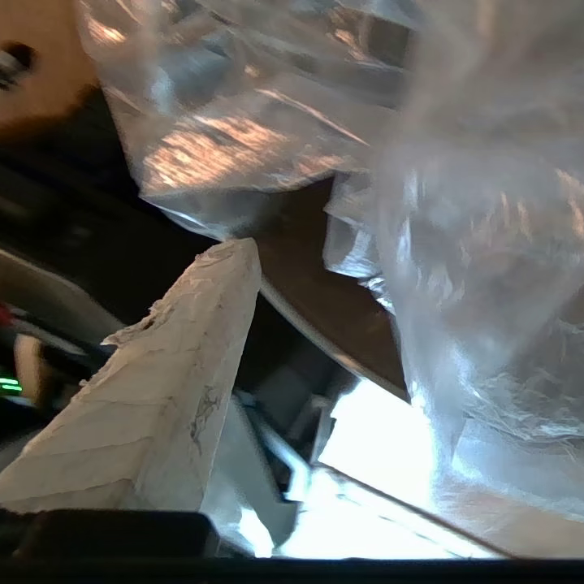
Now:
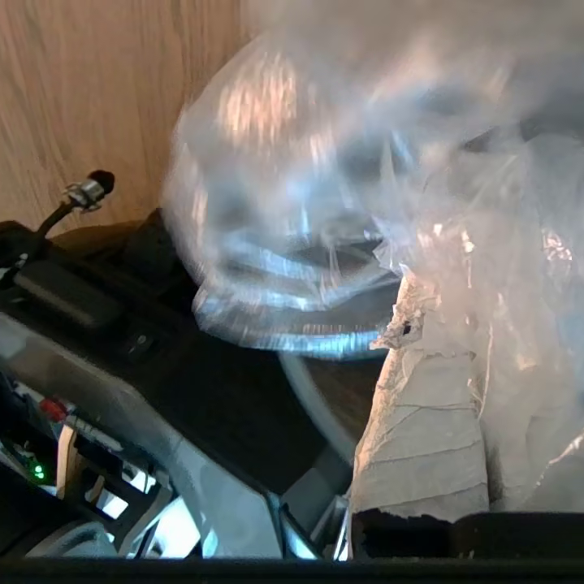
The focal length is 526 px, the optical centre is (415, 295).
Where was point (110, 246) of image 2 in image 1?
[40, 133]
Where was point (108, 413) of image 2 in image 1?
[57, 314]
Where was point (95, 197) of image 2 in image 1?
[10, 73]
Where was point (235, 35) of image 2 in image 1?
out of view
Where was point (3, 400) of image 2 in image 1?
out of view
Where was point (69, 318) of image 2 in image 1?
out of view
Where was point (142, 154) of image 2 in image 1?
[67, 27]
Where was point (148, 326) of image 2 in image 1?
[87, 217]
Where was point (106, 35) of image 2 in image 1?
out of view
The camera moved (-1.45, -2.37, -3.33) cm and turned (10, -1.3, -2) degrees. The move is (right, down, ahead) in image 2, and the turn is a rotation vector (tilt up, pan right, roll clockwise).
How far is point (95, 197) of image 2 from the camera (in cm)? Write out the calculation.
In image 1: (10, 73)
Lens distortion: small
Without the rotation = (10, 73) rotated by (-10, 1.3, 2) degrees = (57, 165)
Shift in x = 57 - 95 = -38 px
Pixels from centre = 57 - 415 = -358 px
Depth = (focal length · move right - pixels from centre · move ahead) / shift = (526 · (-1.45) - (-358) · (-3.33)) / (-38) = (-762.7 - 1192.14) / (-38) = -1954.84 / (-38) = 51.4 cm
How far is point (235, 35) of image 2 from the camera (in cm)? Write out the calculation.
In image 1: out of view, so can't triangulate
Estimated depth ≈ 47.1 cm
